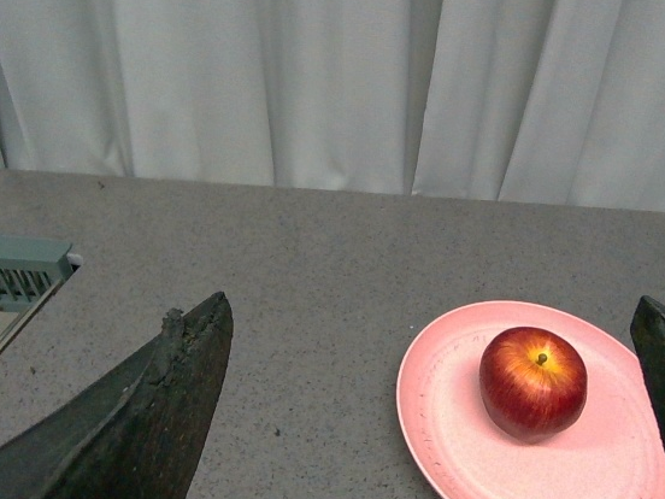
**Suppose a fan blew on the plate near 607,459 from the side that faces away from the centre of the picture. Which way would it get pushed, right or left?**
Left

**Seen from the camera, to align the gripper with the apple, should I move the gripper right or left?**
Right

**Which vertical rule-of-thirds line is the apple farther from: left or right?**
Left

